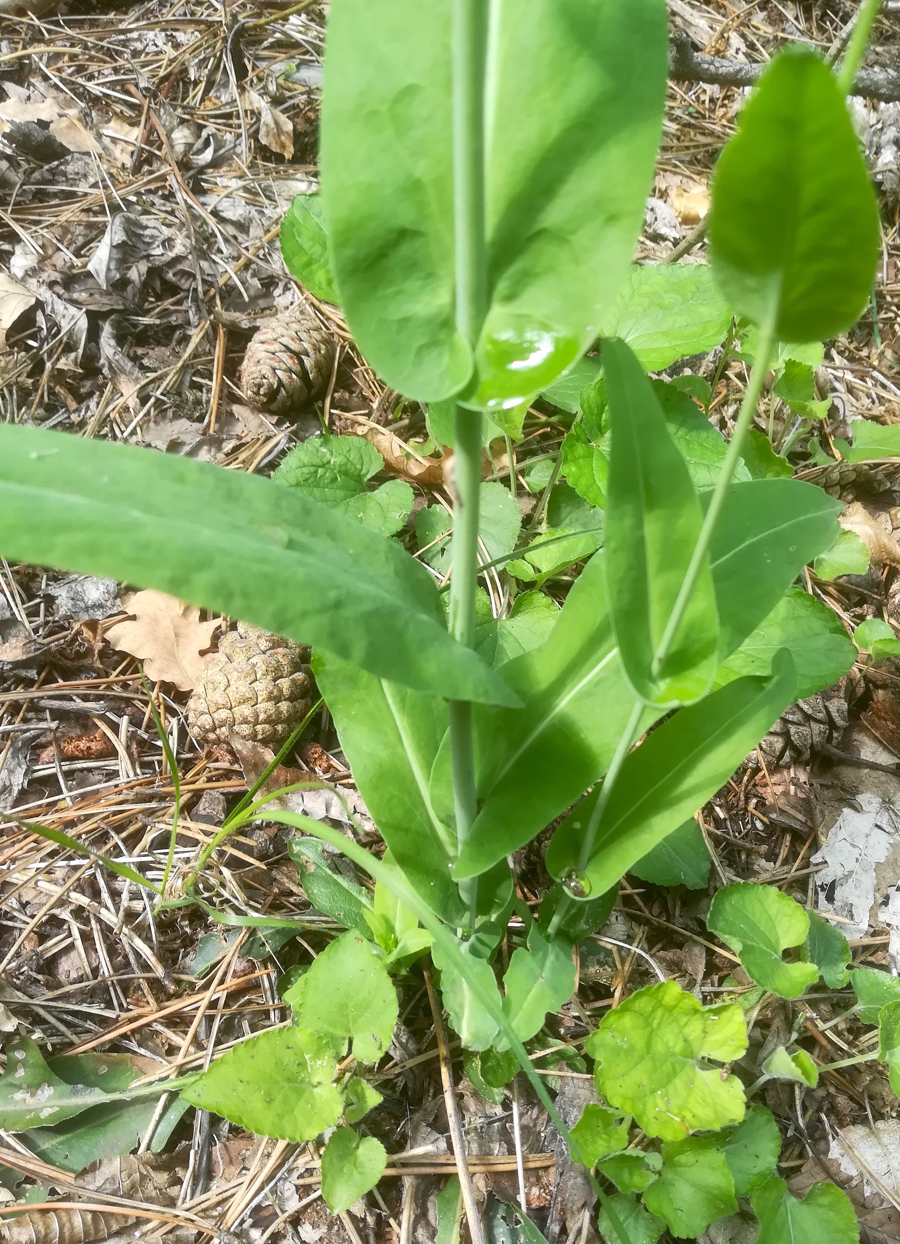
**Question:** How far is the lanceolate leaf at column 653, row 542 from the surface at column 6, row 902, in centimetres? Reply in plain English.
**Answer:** distance from the lanceolate leaf at column 653, row 542 to the surface at column 6, row 902 is roughly 24.9 centimetres

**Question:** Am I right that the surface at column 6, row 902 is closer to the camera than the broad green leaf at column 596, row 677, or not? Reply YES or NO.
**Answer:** NO

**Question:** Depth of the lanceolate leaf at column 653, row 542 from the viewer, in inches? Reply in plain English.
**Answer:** The camera is separated from the lanceolate leaf at column 653, row 542 by 7.7 inches.

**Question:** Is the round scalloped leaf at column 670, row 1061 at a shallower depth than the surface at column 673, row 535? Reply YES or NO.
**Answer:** NO

